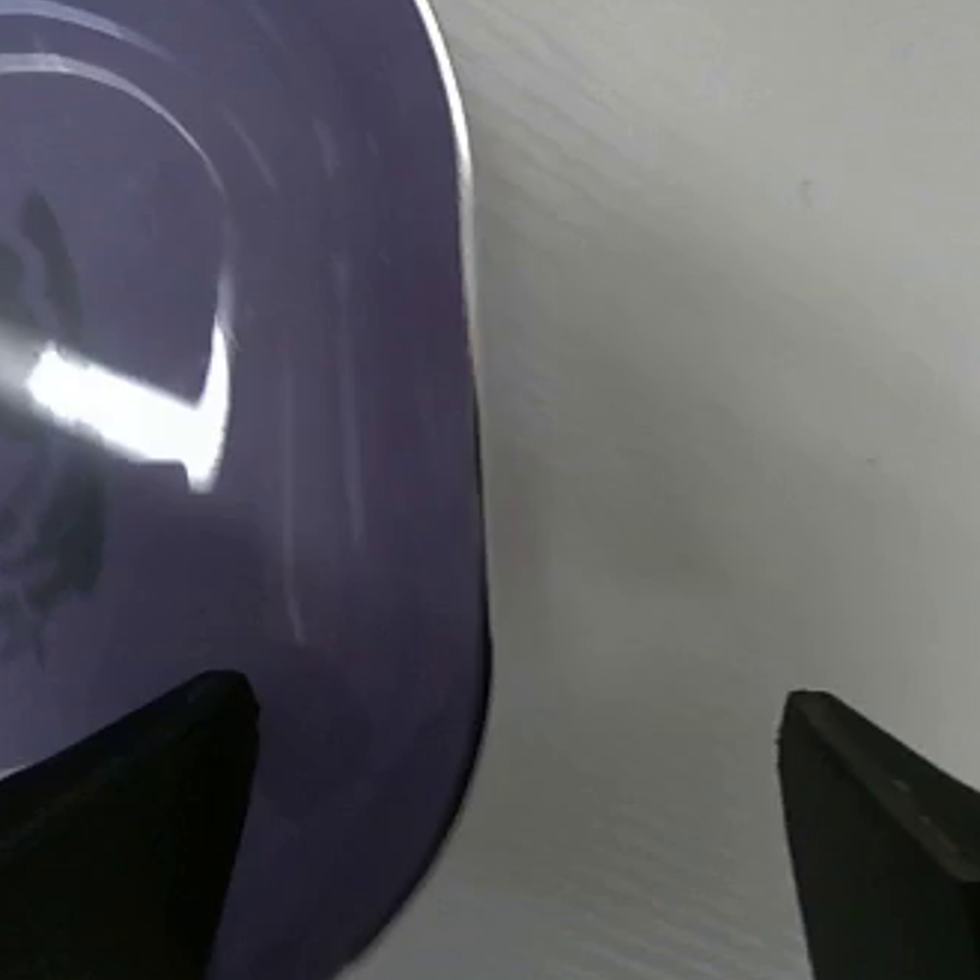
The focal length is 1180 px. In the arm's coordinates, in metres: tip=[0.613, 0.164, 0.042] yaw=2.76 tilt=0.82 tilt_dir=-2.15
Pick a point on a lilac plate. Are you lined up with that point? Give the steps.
Lilac plate: at (37, 210)
Going straight down, the gripper lands at: (487, 682)
Gap right in the picture ≈ -0.058 m
Gap up in the picture ≈ 0.062 m
Picture right, in the arm's axes = (cos(yaw), sin(yaw)) = (cos(2.76), sin(2.76)) = (-0.928, 0.372)
Picture up, in the arm's axes = (-sin(yaw), cos(yaw)) = (-0.372, -0.928)
Move = gap right · picture right + gap up · picture up = -0.058 · (-0.928, 0.372) + 0.062 · (-0.372, -0.928) = (0.031, -0.079) m
New position = tip + move = (0.613, 0.164) + (0.031, -0.079) = (0.644, 0.085) m
Length of the move = √(0.031² + (-0.079)²) = 0.085 m
Lined up (within 0.02 m)? 0.085 ≥ 0.02, so no
